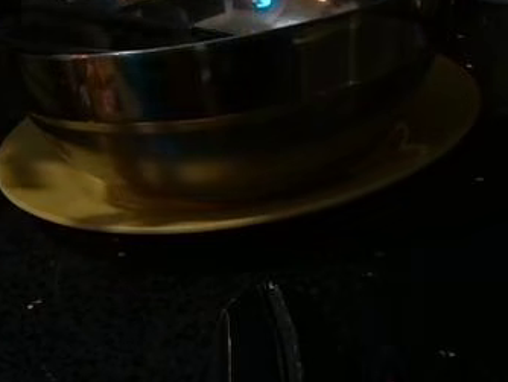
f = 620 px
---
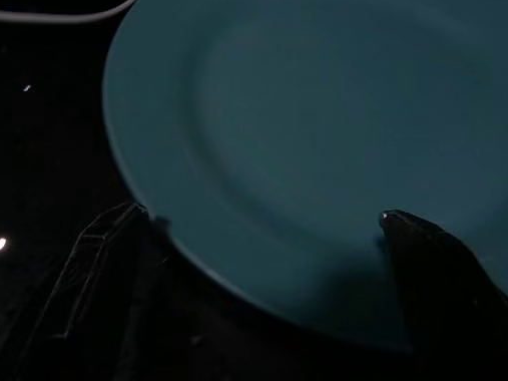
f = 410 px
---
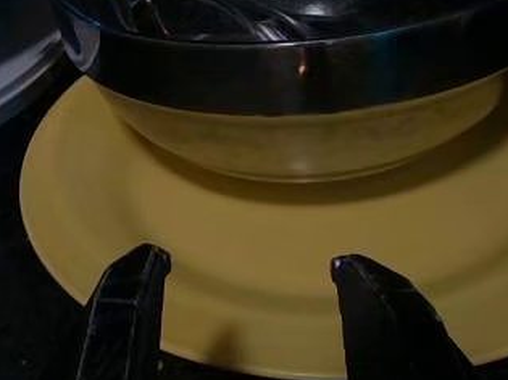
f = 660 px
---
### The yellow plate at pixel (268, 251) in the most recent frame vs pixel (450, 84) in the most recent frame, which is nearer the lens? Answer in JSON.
{"result": "pixel (450, 84) in the most recent frame"}

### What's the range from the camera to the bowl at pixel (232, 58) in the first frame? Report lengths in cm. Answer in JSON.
{"result_cm": 17.3}

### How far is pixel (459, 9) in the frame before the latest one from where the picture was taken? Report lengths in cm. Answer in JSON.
{"result_cm": 19.9}

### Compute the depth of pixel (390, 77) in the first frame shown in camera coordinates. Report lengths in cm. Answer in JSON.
{"result_cm": 19.7}

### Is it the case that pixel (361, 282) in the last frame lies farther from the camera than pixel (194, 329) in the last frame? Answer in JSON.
{"result": false}

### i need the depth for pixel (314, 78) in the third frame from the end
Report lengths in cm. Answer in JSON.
{"result_cm": 18.2}

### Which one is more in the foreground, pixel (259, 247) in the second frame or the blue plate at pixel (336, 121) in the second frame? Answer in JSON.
{"result": "pixel (259, 247) in the second frame"}

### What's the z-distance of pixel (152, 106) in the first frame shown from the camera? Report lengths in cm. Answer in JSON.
{"result_cm": 18.3}

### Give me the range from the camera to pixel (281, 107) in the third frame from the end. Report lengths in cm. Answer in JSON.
{"result_cm": 18.5}

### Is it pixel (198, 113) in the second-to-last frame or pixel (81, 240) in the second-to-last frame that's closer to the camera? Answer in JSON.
{"result": "pixel (81, 240) in the second-to-last frame"}

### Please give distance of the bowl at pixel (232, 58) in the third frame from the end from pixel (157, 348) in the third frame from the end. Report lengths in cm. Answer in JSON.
{"result_cm": 8.5}

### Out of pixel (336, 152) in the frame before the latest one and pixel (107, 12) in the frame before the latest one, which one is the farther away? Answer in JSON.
{"result": "pixel (107, 12) in the frame before the latest one"}

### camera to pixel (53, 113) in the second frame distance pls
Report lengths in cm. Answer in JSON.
{"result_cm": 16.9}

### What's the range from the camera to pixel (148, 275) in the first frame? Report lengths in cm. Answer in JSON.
{"result_cm": 19.3}

